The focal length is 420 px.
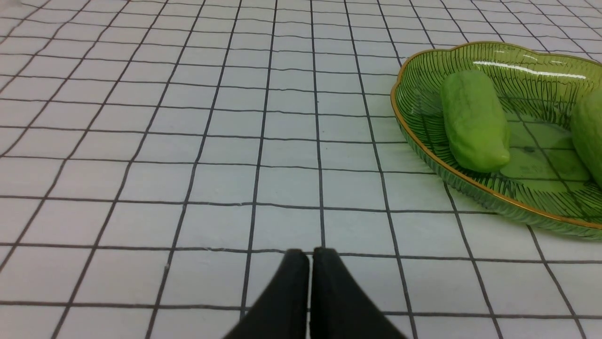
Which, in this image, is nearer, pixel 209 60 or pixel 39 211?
pixel 39 211

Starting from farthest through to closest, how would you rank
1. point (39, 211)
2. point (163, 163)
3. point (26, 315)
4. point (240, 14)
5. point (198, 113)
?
point (240, 14)
point (198, 113)
point (163, 163)
point (39, 211)
point (26, 315)

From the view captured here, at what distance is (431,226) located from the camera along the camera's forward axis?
0.295 meters

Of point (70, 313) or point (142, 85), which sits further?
point (142, 85)

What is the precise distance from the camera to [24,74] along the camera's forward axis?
39.8cm

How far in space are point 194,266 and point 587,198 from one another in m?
0.294

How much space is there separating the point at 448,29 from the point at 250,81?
292 millimetres

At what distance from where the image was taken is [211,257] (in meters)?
0.261

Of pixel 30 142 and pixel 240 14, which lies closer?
pixel 30 142

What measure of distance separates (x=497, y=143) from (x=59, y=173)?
0.315 m

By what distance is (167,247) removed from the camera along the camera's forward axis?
0.867ft

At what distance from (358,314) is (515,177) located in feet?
0.993

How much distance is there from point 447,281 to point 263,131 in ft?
0.614

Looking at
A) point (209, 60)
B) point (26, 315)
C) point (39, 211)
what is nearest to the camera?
point (26, 315)

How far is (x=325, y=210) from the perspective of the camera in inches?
11.69

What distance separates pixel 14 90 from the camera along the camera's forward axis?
0.378 m

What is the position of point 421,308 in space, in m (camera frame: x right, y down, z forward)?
(0.069, 0.078, 0.248)

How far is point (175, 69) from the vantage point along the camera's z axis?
1.393 ft

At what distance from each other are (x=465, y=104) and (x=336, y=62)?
0.558 ft

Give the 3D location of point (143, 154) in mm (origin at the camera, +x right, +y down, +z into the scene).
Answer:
(-122, -15, 327)

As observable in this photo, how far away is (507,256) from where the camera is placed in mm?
282

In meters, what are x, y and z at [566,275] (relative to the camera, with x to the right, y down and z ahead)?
(0.170, 0.065, 0.275)

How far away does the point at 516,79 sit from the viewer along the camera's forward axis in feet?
1.387
